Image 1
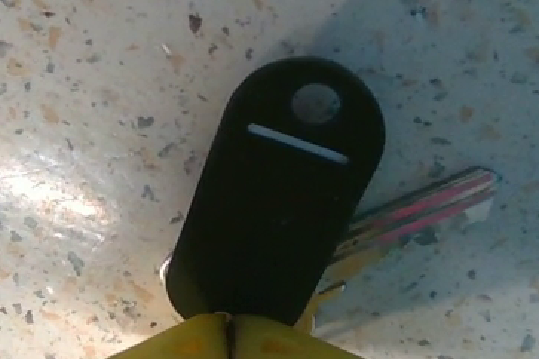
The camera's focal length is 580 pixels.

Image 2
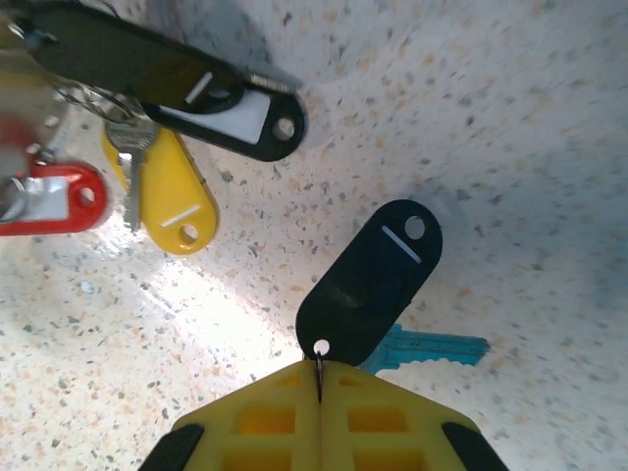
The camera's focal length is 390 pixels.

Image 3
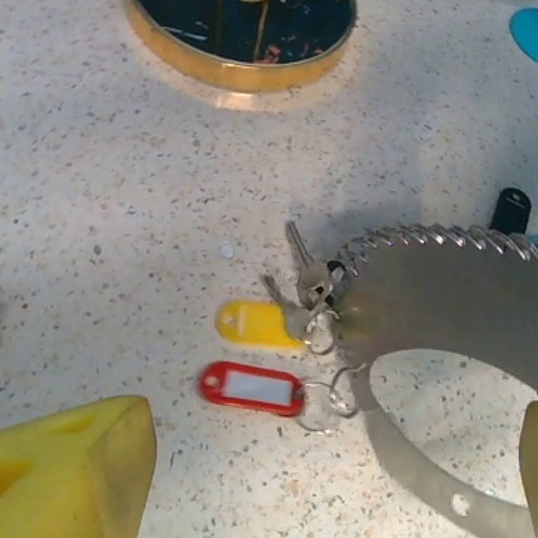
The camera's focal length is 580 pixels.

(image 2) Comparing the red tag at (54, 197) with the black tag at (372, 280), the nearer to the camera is the black tag.
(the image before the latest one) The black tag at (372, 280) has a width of 2 cm.
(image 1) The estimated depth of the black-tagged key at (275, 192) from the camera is 8 cm.
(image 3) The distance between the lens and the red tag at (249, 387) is 27 cm.
